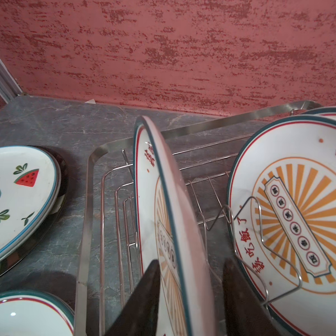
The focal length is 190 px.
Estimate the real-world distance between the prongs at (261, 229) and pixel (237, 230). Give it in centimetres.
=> 3.5
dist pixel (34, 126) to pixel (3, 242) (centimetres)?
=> 27.4
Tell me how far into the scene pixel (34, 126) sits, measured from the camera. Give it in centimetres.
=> 44.9
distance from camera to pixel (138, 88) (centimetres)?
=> 45.3
